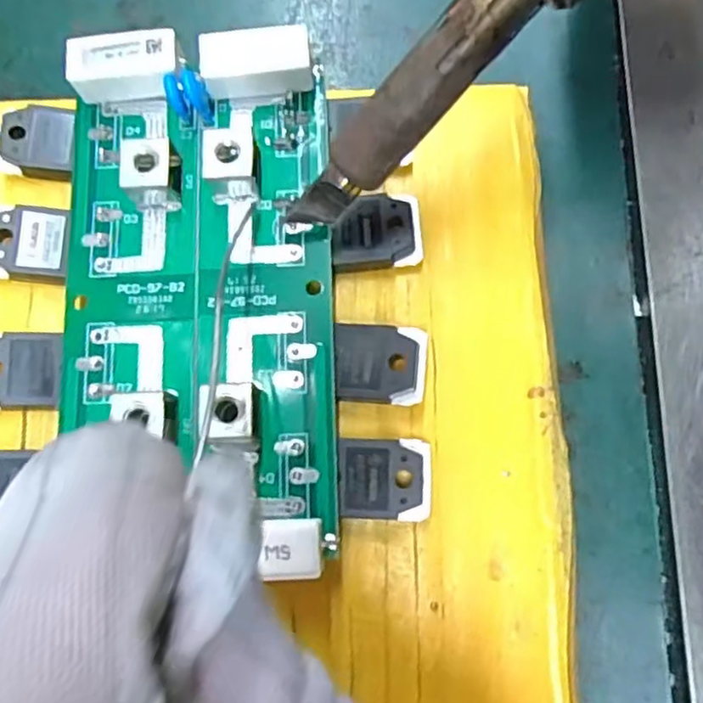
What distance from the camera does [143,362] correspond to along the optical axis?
133 mm

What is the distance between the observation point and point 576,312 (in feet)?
0.522

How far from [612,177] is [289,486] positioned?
10.7cm

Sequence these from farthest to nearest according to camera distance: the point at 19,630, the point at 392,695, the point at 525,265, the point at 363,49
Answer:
the point at 363,49 → the point at 525,265 → the point at 392,695 → the point at 19,630

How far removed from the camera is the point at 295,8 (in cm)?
17.5

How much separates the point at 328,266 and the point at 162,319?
3.5 centimetres

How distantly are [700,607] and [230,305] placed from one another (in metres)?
0.116

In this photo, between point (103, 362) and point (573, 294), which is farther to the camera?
point (573, 294)

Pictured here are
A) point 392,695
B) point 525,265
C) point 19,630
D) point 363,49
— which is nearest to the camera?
point 19,630

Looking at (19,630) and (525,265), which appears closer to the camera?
(19,630)

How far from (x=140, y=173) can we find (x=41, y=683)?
0.101m

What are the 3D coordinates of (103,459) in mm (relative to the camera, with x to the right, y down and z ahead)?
(-29, 13, 80)

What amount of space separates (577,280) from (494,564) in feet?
0.227

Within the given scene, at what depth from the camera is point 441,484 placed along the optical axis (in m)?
0.135

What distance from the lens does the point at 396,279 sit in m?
0.144

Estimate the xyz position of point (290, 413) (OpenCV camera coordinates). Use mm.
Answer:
(-12, 12, 130)

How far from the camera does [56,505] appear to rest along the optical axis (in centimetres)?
7.2

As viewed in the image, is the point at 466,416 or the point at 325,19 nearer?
the point at 466,416

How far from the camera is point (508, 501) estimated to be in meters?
0.134

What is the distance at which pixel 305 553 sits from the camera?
116mm

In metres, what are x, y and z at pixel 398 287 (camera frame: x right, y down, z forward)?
(0.010, -0.014, 0.144)

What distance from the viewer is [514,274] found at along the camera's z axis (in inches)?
5.75

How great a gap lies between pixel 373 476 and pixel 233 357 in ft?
0.117
